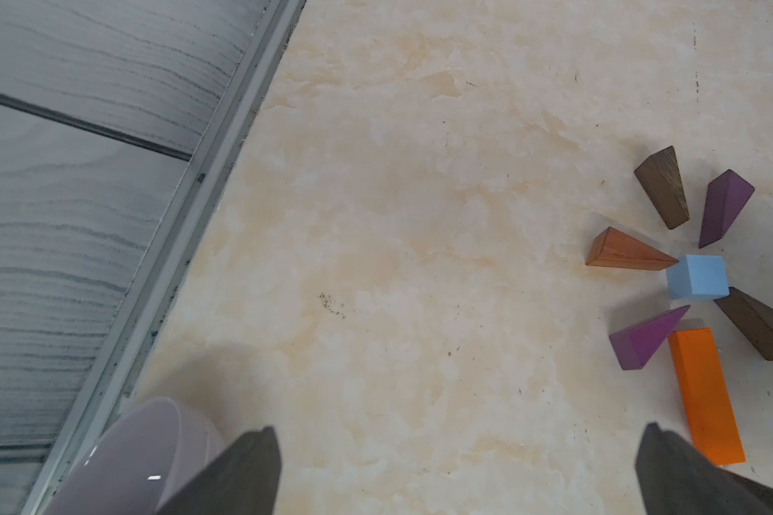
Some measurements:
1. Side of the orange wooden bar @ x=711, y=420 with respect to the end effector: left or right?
right
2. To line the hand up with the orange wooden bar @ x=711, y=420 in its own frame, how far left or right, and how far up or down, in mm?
192 right, 168 down
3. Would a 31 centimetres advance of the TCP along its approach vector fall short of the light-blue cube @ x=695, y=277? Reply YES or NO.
NO.
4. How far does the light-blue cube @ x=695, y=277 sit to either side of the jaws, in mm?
190 right
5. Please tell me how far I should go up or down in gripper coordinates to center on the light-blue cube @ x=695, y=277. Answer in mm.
91 down
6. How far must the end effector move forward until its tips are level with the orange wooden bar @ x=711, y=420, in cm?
13.7
